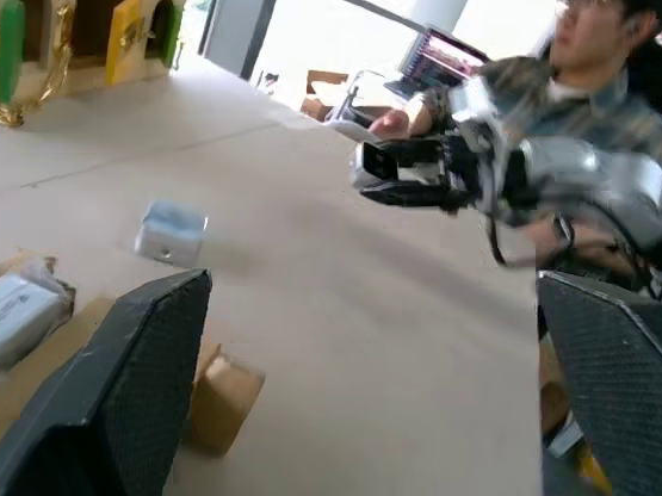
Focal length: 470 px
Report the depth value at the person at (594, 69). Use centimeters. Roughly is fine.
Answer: About 93 centimeters.
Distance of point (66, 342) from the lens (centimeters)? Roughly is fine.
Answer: About 19 centimeters.
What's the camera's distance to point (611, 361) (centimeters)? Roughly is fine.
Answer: About 8 centimeters.
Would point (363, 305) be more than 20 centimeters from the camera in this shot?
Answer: Yep.
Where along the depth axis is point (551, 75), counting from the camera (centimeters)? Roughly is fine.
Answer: About 100 centimeters.
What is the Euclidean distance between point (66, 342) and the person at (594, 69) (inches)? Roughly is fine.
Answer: About 41 inches.
